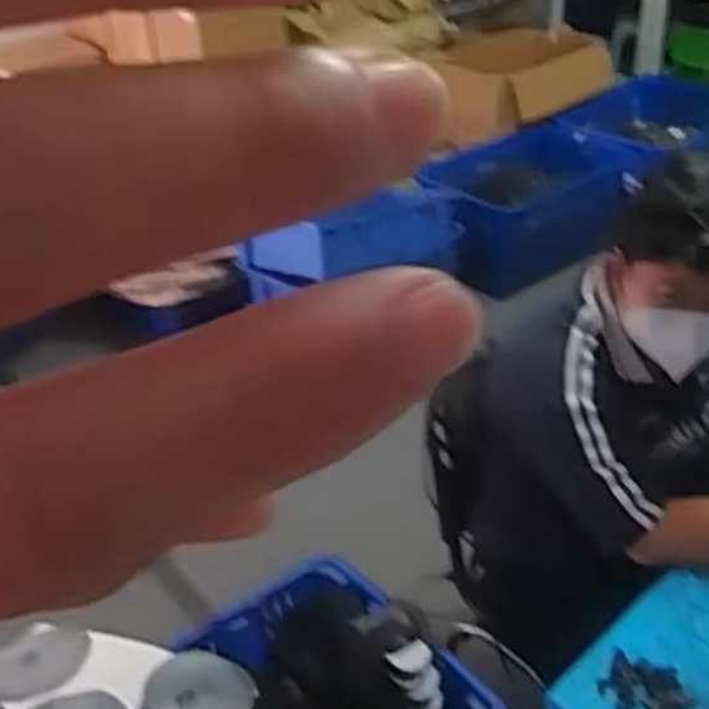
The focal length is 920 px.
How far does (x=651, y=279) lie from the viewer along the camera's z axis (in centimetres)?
116.9

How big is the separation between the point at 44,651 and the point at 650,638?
87.3cm

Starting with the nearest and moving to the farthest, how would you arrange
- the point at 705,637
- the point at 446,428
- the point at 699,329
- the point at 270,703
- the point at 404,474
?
the point at 705,637 < the point at 699,329 < the point at 270,703 < the point at 446,428 < the point at 404,474

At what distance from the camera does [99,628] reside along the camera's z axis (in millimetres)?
1401

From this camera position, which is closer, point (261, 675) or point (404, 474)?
point (261, 675)

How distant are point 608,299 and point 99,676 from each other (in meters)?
0.897

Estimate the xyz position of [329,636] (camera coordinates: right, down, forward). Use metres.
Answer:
(-0.034, 0.423, 1.376)

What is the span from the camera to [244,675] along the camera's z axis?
1.334 metres

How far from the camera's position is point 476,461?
147.8cm

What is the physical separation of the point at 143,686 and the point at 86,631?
5.68 inches

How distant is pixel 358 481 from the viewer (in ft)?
5.580

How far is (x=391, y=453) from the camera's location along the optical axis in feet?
5.500

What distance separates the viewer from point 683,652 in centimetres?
105.5

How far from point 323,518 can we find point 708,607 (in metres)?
0.778

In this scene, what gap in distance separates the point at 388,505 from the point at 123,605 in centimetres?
48.4

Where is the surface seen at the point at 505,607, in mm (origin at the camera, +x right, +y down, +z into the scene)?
(251, 415, 1485)

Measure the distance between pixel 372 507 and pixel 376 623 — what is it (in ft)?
1.143

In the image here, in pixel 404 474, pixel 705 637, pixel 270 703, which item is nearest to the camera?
pixel 705 637

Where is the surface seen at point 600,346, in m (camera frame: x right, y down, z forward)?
(0.350, -0.011, 1.272)

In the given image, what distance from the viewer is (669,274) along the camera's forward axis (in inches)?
45.12

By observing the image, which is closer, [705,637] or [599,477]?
[705,637]

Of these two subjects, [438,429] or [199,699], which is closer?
[199,699]

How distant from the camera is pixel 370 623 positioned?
1356mm
